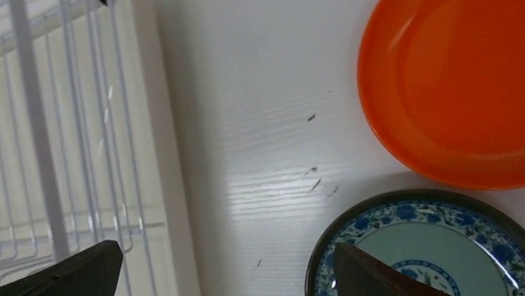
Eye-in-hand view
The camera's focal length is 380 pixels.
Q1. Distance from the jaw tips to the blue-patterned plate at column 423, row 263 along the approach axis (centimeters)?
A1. 4.9 centimeters

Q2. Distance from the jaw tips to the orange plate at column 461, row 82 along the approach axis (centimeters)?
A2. 12.1 centimeters

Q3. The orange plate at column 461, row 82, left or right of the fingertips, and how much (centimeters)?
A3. Right: 14.0 centimeters

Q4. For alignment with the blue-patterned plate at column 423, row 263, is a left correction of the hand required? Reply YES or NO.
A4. NO

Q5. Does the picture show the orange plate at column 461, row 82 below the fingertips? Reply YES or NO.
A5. NO

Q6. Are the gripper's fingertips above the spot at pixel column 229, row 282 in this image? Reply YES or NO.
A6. YES

